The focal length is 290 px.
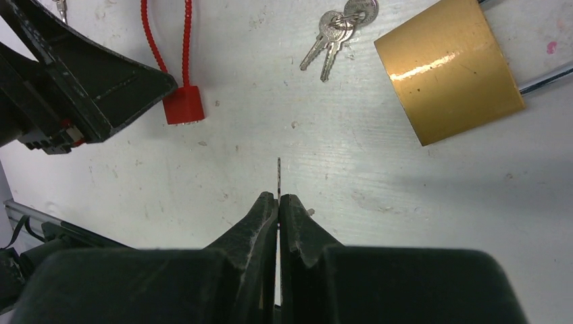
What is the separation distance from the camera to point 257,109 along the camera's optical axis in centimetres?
23.6

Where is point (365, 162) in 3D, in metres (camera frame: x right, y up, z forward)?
(0.056, -0.001, 0.201)

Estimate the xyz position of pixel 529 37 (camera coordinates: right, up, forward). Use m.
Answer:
(0.120, 0.061, 0.142)

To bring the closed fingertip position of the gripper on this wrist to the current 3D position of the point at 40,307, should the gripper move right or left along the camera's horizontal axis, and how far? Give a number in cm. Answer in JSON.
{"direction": "left", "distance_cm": 2.2}

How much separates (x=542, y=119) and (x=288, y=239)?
0.15 meters

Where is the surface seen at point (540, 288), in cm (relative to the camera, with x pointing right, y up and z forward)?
(14.7, -7.3, 16.7)

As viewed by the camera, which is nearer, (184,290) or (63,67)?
(184,290)

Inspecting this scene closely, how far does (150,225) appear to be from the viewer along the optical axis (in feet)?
1.20

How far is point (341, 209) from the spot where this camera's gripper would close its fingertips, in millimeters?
87

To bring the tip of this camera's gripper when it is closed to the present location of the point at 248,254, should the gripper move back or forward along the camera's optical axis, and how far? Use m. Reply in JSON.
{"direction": "back", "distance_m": 0.078}

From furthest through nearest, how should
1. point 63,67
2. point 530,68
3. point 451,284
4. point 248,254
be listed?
point 63,67 > point 530,68 > point 248,254 > point 451,284

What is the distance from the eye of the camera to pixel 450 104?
0.15 metres

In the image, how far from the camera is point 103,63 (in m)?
0.20

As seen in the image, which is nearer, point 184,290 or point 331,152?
point 184,290

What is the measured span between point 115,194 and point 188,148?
0.570 feet

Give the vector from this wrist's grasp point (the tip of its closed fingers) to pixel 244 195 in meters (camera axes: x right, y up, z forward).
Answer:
(-0.033, -0.013, 0.118)

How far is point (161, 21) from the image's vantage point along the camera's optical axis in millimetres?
265

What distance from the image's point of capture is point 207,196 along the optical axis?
29.5cm

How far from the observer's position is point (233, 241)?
82 millimetres

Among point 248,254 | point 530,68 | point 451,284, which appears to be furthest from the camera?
point 530,68

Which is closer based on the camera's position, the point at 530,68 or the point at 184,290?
the point at 184,290

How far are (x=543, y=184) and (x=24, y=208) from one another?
0.81 meters

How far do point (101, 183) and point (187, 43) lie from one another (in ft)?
0.88

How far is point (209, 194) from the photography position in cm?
29.3

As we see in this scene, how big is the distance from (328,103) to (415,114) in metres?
0.06

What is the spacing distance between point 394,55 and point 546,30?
6.8cm

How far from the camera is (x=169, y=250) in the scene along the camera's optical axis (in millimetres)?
34
